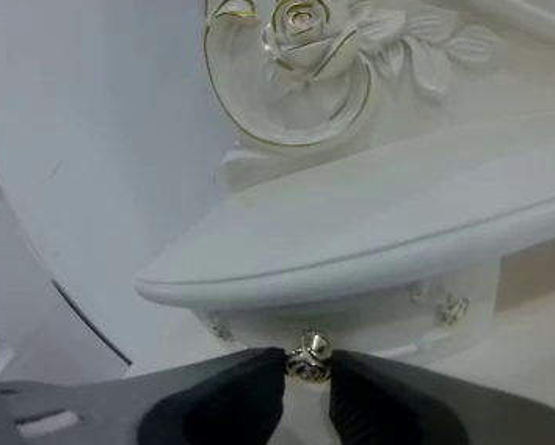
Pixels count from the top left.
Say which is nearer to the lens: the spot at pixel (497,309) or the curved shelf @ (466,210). the curved shelf @ (466,210)
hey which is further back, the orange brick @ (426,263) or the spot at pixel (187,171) This photo doesn't show any orange brick.
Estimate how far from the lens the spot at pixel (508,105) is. 0.113m
